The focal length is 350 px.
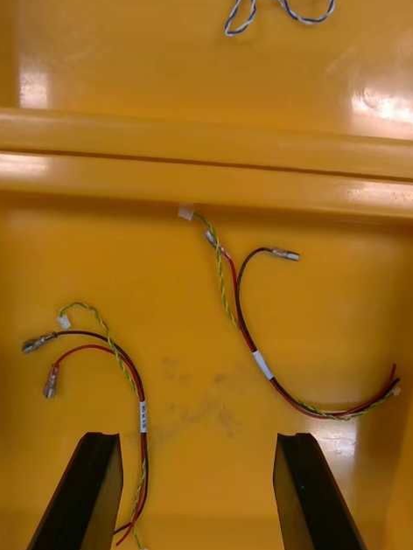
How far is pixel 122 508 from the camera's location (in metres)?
0.25

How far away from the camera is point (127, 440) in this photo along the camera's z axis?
23.6 cm

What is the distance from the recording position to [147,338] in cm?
22.1

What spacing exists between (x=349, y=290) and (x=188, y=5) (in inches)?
7.40

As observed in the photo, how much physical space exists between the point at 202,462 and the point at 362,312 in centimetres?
15.2

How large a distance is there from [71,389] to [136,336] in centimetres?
5.8

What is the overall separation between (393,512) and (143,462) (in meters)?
0.19

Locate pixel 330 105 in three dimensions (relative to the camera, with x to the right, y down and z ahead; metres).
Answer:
(0.071, -0.097, 0.197)

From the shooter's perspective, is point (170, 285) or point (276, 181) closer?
point (276, 181)

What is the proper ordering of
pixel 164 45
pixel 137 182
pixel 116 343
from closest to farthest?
1. pixel 137 182
2. pixel 164 45
3. pixel 116 343

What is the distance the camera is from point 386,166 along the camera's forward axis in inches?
5.67

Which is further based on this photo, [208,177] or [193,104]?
[193,104]

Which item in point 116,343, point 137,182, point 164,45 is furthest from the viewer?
point 116,343

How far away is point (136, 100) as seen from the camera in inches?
7.53

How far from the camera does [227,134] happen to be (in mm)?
139

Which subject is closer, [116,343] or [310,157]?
[310,157]

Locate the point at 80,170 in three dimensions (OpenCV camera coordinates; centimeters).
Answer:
(-5.1, -4.2, 13.7)

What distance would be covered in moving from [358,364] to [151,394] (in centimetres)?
14.0

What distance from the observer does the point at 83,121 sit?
0.14m

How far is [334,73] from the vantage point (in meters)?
0.19

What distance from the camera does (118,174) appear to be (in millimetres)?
138

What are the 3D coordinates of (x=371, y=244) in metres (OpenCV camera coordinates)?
(0.103, -0.019, 0.216)

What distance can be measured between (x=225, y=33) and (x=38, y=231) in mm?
153
